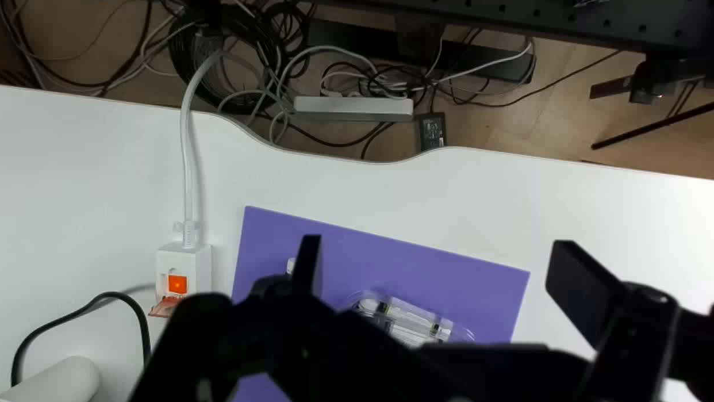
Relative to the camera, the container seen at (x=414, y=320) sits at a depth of 0.459 m.
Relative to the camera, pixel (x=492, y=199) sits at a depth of 0.451 m.
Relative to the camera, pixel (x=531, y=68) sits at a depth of 1.192 m.
